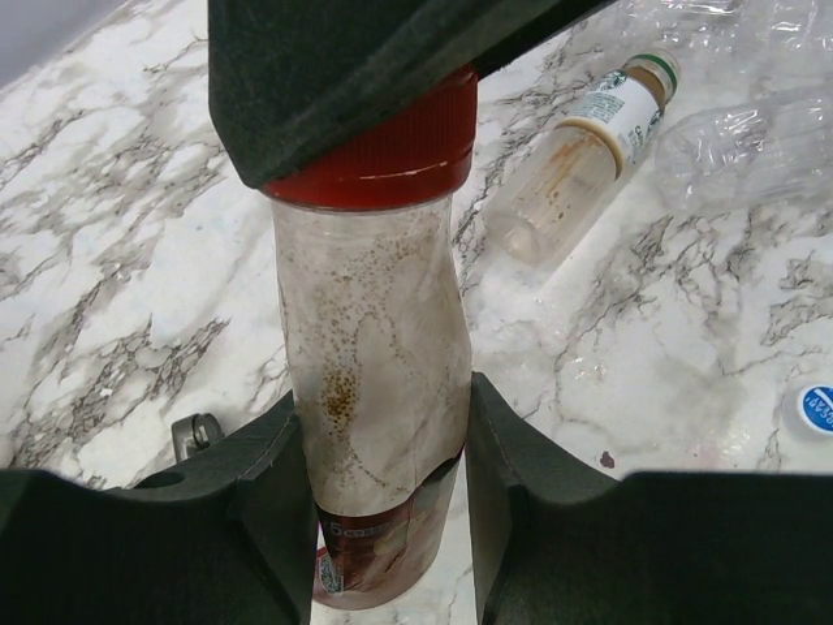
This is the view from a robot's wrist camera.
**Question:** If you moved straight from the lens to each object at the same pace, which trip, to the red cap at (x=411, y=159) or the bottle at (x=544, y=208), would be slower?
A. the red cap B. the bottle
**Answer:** B

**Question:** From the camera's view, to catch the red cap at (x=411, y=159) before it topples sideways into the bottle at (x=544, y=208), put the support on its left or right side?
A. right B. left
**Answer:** A

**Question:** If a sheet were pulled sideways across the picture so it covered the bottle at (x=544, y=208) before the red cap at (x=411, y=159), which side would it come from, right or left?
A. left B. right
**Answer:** B

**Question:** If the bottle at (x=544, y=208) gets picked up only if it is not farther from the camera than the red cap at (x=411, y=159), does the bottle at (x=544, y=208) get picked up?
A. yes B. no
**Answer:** B

